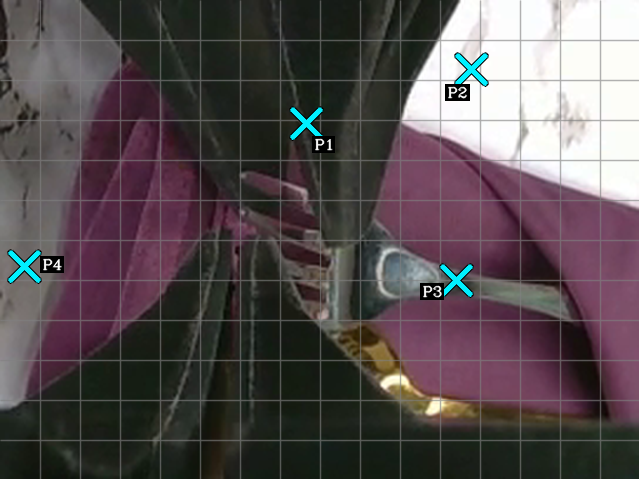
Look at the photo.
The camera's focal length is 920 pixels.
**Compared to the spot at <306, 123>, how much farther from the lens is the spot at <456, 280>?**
About 8.7 centimeters

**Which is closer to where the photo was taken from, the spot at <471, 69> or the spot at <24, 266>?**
The spot at <24, 266>

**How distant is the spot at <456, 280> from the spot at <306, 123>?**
About 9.7 centimeters

